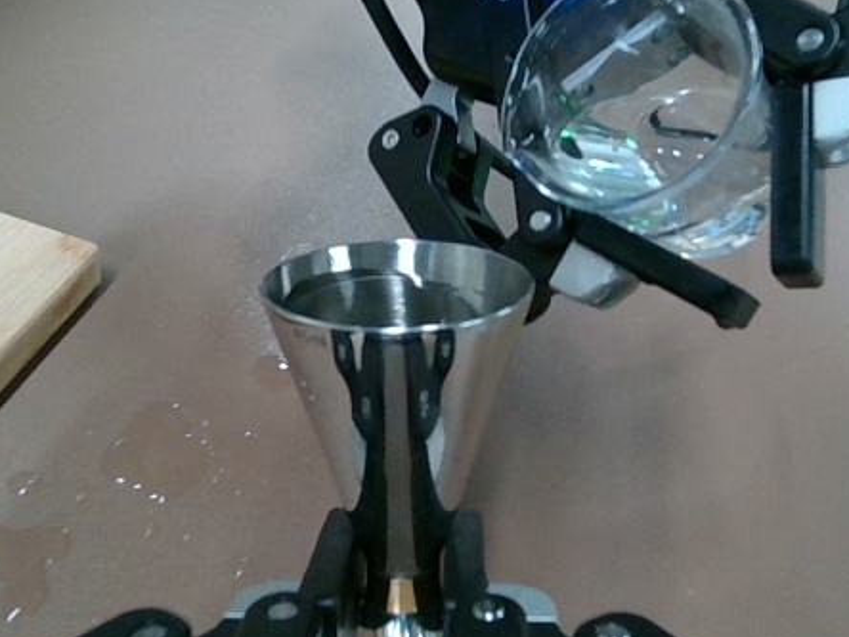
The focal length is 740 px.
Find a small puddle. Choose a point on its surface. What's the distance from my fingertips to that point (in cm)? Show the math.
Where the fingertips would meet: at (403, 554), depth ~ 16.4 cm
Small puddle: at (14, 544), depth ~ 20.9 cm
Forward = object depth - fingertip depth = 20.9 - 16.4 = 4.5 cm
Right of the fingertips ~ -11.4 cm
Down from the fingertips ~ 1.5 cm
Straight-line distance = sqrt(forward**2 + right**2 + down**2) = sqrt(4.5**2 + (-11.4)**2 + 1.5**2) = 12.3 cm
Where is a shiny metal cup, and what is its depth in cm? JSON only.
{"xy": [396, 352], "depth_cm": 10.9}
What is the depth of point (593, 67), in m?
0.17
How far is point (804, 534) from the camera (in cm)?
28.8
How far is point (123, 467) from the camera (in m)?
0.23
